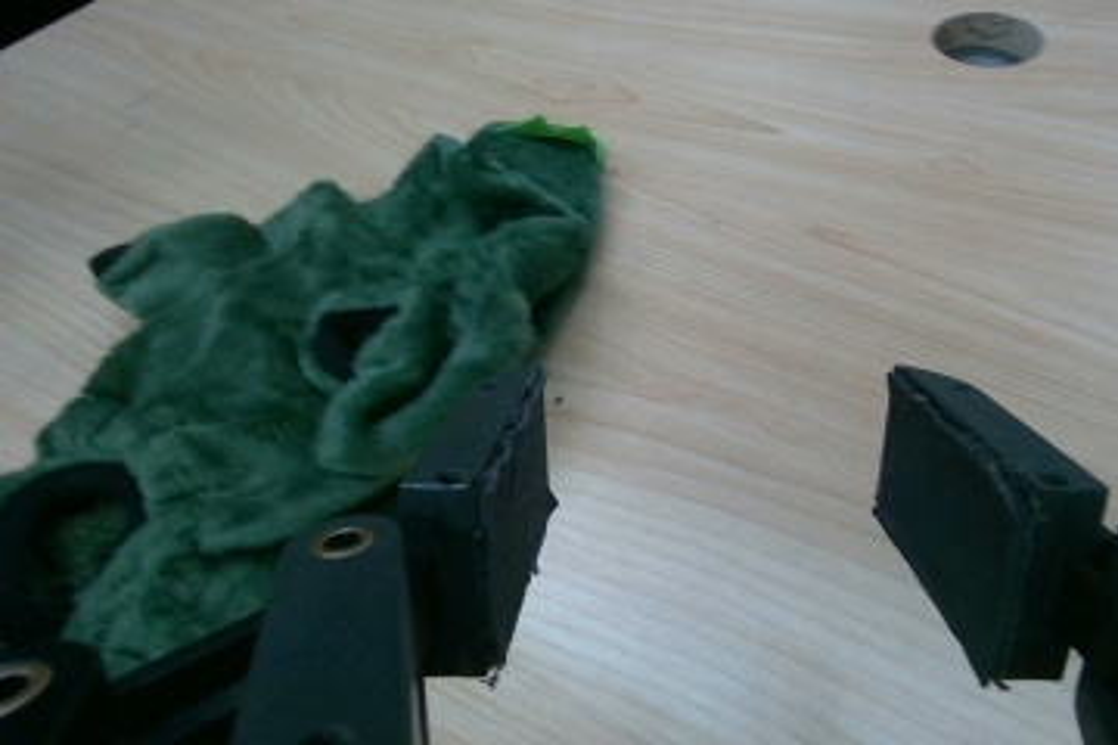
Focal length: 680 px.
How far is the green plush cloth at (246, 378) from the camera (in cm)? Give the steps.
Physical size ≈ 20.5 cm
Edges: (42, 565), (528, 121)
Apparent size = √((528 − 42)² + (565 − 121)²) = 658 px
Distance = focal length × physical size ÷ apparent size = 680 × 20.5 ÷ 658 = 21.2 cm
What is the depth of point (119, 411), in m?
0.21
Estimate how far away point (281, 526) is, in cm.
17.6
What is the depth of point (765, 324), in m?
0.23
